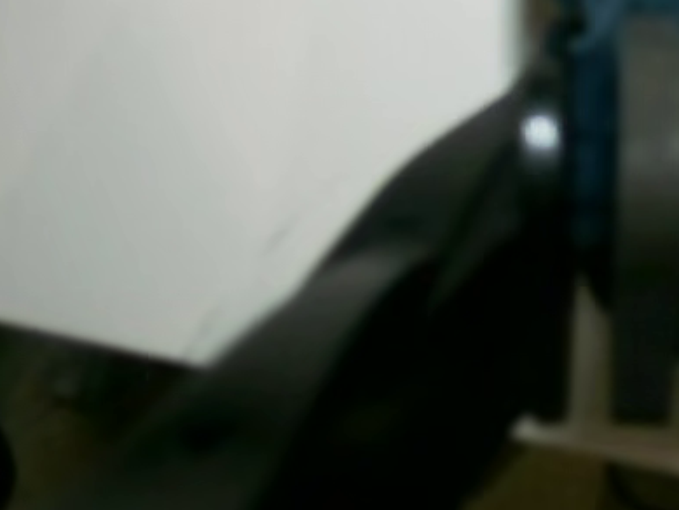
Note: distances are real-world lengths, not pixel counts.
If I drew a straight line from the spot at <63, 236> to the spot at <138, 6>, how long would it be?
I'd say 0.046 m.
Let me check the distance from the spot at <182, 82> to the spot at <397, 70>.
Looks like 0.043 m.
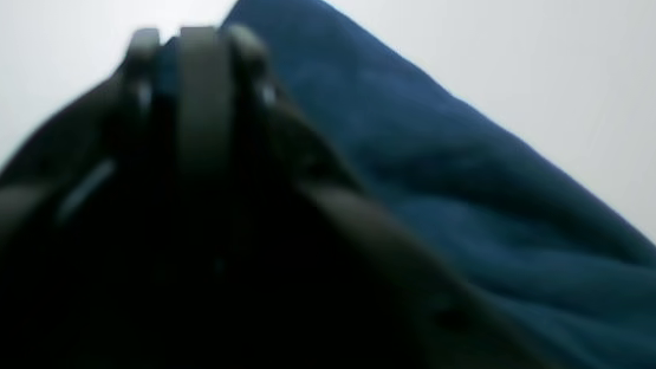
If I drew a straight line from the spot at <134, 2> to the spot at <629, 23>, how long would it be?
I'd say 0.199 m.
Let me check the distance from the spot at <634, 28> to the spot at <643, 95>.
Looks like 0.028 m.
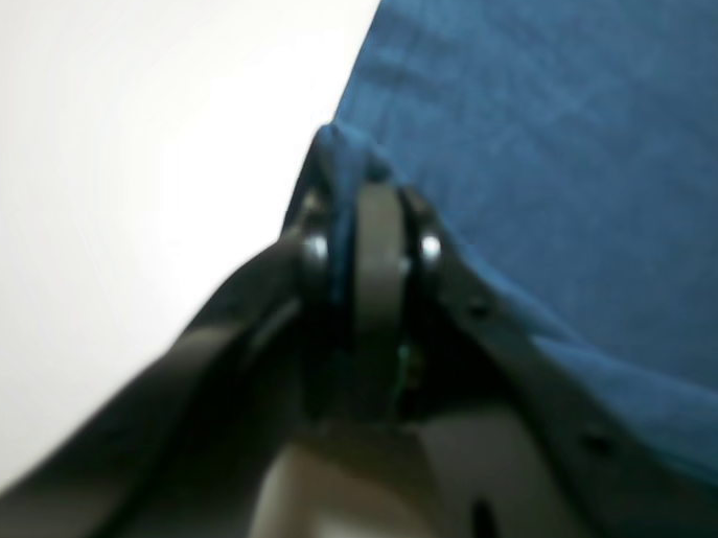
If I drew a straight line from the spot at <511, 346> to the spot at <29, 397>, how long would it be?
I'd say 0.176 m.
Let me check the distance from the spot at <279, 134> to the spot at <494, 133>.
Looks like 0.094 m.
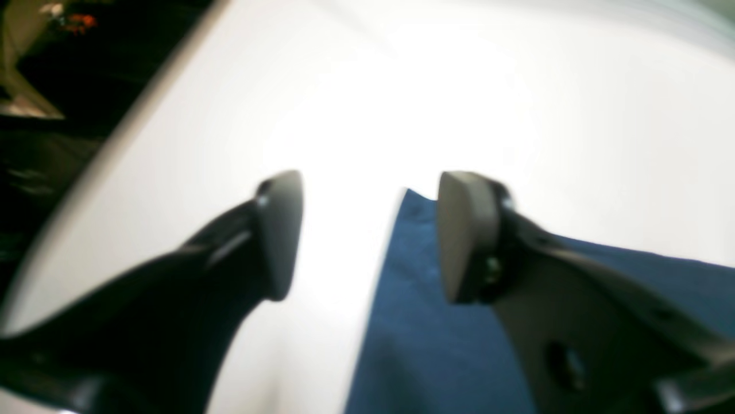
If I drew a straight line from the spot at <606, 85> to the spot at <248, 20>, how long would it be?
I'd say 0.430 m.
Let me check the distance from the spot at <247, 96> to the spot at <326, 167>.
Looks like 0.130 m.
